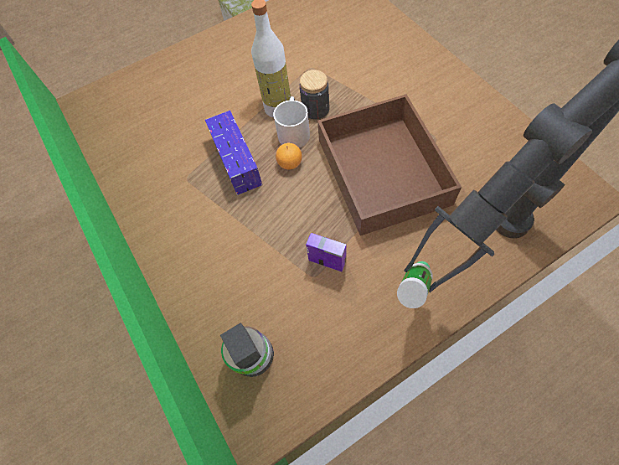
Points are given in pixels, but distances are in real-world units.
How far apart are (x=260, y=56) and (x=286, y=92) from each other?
0.435 ft

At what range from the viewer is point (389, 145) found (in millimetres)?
1075

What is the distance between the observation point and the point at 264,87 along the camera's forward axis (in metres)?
1.058

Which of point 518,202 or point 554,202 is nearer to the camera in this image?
point 518,202

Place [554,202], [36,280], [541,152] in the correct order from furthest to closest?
[36,280] → [554,202] → [541,152]

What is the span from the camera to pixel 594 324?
5.066 ft

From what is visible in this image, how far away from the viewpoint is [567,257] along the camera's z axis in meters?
1.668

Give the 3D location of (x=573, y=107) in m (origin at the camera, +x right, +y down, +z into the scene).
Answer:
(0.376, -0.178, 0.605)

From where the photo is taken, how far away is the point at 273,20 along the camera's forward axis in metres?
1.327

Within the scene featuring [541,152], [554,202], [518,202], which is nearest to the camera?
[541,152]

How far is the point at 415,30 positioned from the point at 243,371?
1.070m

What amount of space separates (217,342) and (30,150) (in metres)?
1.815

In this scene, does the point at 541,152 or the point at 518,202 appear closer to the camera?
the point at 541,152

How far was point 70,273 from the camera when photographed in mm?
1791

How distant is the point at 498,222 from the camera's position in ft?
2.210

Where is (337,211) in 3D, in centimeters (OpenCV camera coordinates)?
(6.7, -4.9, 100.2)

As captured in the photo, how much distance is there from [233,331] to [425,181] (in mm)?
570

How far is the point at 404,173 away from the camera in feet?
3.390

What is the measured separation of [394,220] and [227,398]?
51.0 cm

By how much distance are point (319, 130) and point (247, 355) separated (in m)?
0.570

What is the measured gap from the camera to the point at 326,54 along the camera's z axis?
124.3cm

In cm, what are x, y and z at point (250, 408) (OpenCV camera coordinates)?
(-11.2, 33.7, 81.8)
